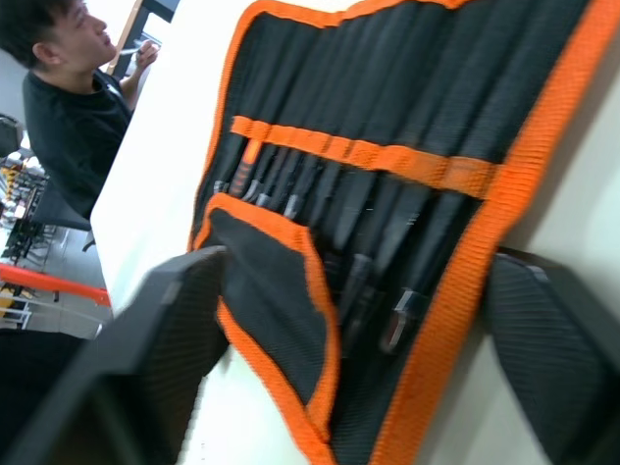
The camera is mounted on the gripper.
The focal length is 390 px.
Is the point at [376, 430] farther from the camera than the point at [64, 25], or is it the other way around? the point at [64, 25]
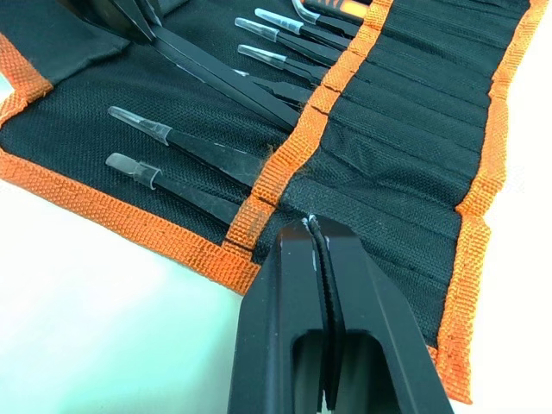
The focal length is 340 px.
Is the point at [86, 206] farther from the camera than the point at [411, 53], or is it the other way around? the point at [411, 53]
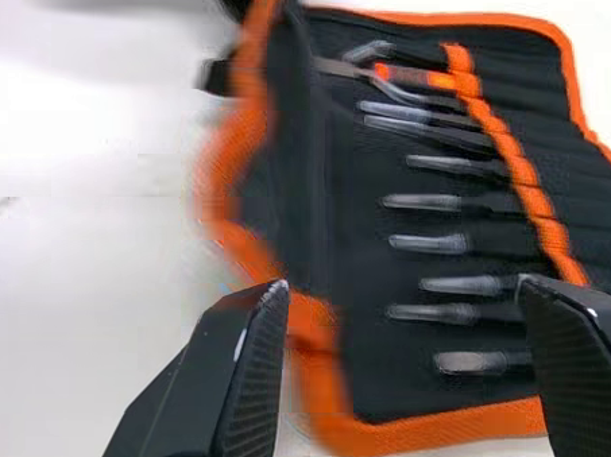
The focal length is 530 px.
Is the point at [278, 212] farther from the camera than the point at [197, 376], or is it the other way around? the point at [278, 212]
